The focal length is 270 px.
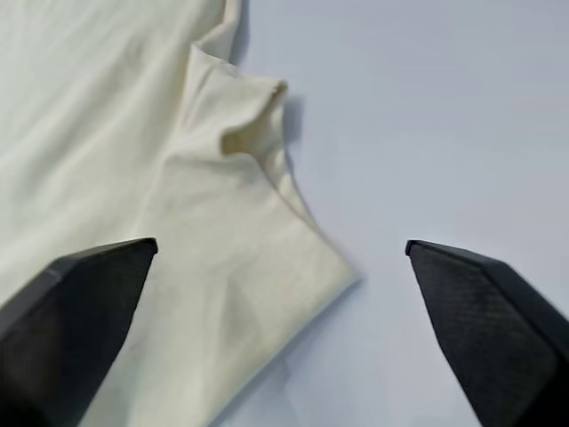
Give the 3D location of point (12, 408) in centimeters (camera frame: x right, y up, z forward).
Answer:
(-4.6, -3.1, 4.4)

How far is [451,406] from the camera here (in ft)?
0.295

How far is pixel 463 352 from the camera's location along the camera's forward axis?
6.9 centimetres

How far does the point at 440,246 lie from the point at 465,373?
0.111ft

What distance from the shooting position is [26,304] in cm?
5.3

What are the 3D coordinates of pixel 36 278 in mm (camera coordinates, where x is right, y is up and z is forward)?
(-56, -11, 61)

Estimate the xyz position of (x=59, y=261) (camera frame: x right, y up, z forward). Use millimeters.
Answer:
(-55, -8, 66)

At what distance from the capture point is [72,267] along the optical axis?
2.45 inches

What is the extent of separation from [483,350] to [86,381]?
0.095 metres

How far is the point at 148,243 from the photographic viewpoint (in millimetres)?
95

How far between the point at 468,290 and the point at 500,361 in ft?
0.053

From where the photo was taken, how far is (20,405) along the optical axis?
0.150 feet

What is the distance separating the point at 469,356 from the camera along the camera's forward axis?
0.219ft

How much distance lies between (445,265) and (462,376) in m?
0.029

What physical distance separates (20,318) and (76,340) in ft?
0.045

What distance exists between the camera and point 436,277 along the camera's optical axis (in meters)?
0.079

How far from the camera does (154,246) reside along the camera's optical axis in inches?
3.84

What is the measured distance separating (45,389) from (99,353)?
0.019 m
